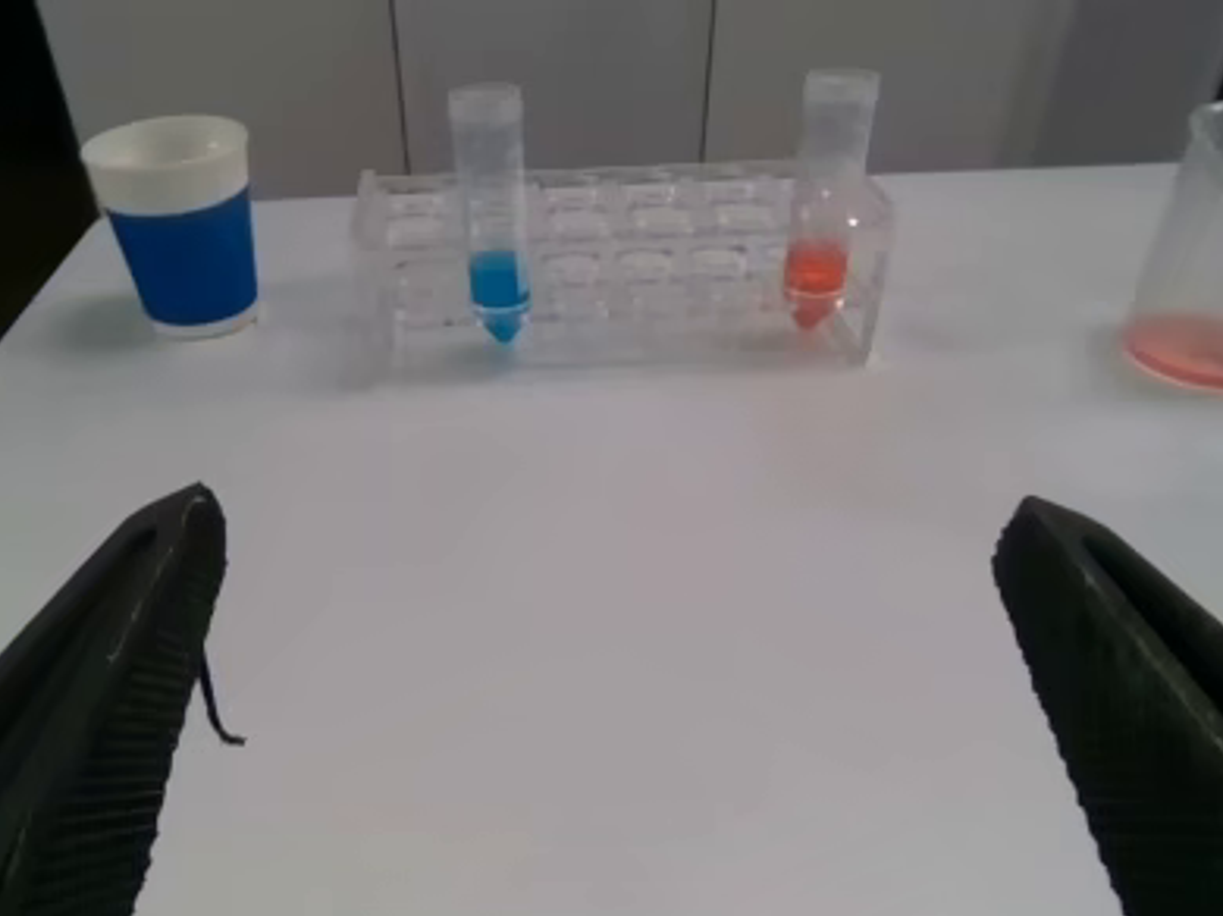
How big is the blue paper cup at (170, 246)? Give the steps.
True size ≈ 10.9 cm
Edges: (162, 117), (176, 333)
Size in the image = √((176 − 162)² + (333 − 117)²) = 216 px
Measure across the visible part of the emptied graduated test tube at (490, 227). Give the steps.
True size ≈ 10.6 cm
Edges: (485, 85), (494, 336)
Size in the image = √((494 − 485)² + (336 − 85)²) = 251 px
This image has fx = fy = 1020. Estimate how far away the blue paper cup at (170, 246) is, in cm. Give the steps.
Depth = focal length × true size / size in the image = 1020 × 10.9 / 216 = 51.5 cm
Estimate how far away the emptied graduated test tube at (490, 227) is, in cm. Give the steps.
Depth = focal length × true size / size in the image = 1020 × 10.6 / 251 = 43.1 cm
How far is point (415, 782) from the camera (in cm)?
30.4
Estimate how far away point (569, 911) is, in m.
0.27
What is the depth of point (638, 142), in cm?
135.3
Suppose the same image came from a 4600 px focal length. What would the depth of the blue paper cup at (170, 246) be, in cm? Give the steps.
Depth = focal length × true size / size in the image = 4600 × 10.9 / 216 = 232.1 cm
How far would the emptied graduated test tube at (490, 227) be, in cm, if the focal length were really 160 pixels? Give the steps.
Depth = focal length × true size / size in the image = 160 × 10.6 / 251 = 6.8 cm
